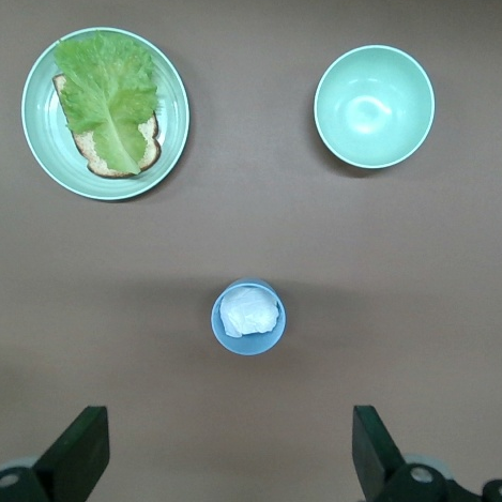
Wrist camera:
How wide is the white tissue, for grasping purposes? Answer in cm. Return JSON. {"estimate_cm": 6.4}
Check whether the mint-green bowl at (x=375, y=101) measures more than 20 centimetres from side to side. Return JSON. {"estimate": false}
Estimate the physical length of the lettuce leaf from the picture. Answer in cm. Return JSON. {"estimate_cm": 16.2}
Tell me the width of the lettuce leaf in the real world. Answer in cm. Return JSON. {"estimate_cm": 11.2}
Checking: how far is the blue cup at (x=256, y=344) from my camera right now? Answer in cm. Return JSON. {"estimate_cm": 47.8}
